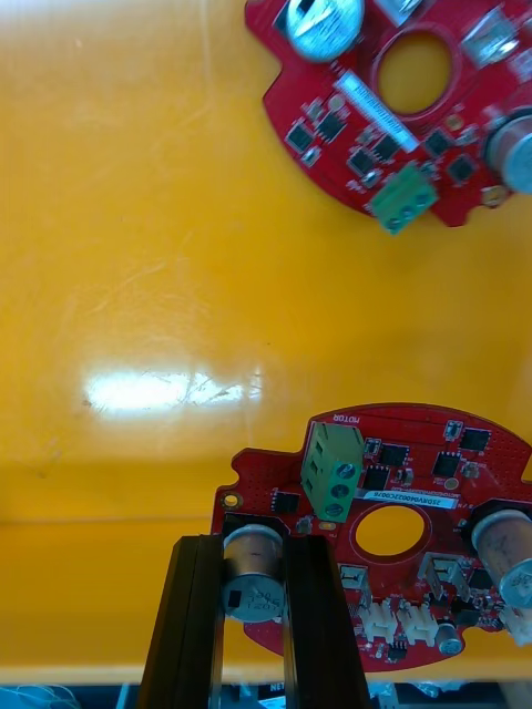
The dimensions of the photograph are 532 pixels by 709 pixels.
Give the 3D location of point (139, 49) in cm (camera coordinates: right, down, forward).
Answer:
(-3.1, -7.9, 11.5)

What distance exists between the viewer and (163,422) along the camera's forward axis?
18.7cm

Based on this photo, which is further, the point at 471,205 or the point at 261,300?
the point at 261,300

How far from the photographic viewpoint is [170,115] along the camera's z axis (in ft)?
0.41

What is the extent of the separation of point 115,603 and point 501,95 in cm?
23.3

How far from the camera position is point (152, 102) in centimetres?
12.2

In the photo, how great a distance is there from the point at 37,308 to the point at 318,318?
0.10m

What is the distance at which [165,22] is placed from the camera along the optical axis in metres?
0.11

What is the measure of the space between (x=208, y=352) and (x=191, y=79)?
91 millimetres

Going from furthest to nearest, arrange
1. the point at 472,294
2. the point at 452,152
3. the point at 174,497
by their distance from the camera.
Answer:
the point at 174,497 > the point at 472,294 > the point at 452,152

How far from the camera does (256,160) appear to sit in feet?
0.43

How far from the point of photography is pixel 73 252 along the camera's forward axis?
0.15 metres

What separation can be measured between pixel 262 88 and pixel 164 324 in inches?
3.31

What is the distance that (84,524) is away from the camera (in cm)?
22.3

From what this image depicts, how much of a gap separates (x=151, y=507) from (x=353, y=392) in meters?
0.12

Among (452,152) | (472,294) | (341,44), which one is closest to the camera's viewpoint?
(341,44)

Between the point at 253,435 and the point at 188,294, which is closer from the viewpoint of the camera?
the point at 188,294

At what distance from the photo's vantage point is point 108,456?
0.20 meters

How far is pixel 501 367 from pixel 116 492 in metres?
0.18

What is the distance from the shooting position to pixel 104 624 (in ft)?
0.60

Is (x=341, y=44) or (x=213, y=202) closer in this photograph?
(x=341, y=44)

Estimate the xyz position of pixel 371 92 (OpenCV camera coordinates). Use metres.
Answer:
(0.031, -0.067, 0.115)

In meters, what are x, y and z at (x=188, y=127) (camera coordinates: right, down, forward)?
(-0.019, -0.063, 0.126)
